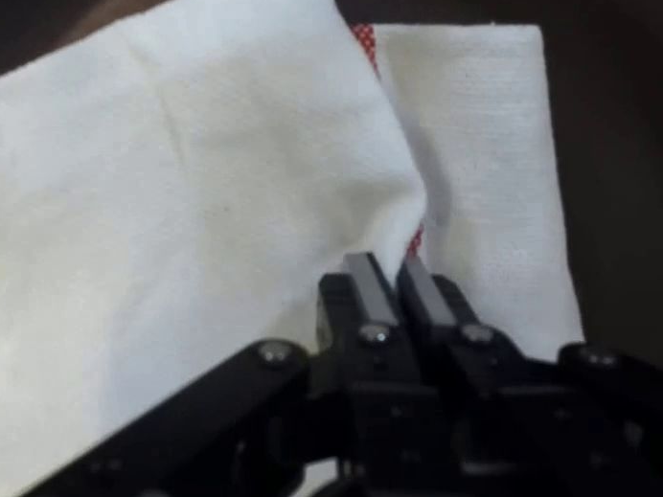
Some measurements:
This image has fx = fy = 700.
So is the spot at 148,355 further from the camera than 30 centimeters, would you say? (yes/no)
No.
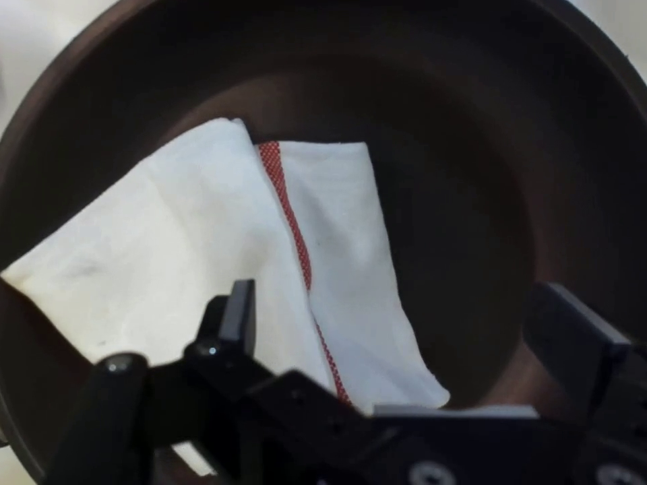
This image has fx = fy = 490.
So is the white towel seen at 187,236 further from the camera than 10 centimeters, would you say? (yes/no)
Yes.
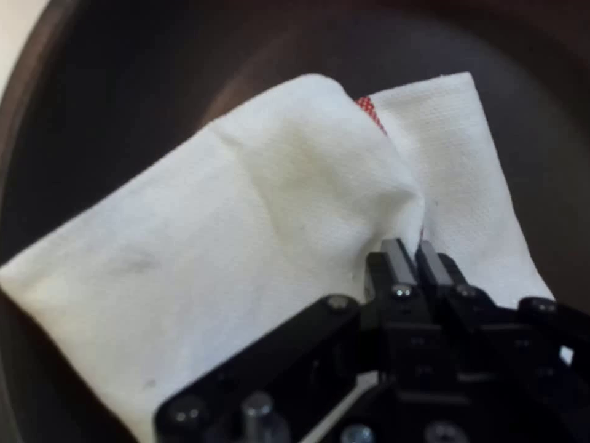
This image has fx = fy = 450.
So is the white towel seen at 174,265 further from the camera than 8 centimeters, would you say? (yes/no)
Yes.
